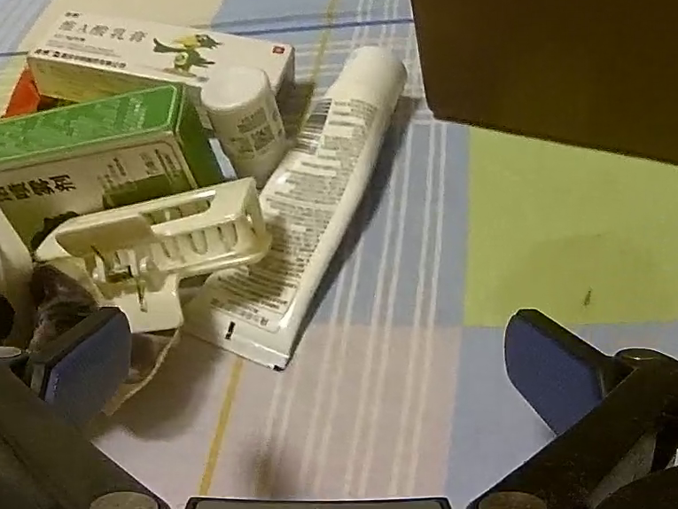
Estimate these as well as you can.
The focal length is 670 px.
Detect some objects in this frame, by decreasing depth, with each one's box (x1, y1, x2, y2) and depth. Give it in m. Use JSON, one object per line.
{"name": "white cardboard box", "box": [27, 11, 294, 126], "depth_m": 0.298}
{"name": "small white bottle", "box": [200, 67, 287, 187], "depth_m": 0.250}
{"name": "white tube", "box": [186, 47, 407, 369], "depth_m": 0.230}
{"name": "white plastic clip", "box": [35, 178, 271, 333], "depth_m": 0.213}

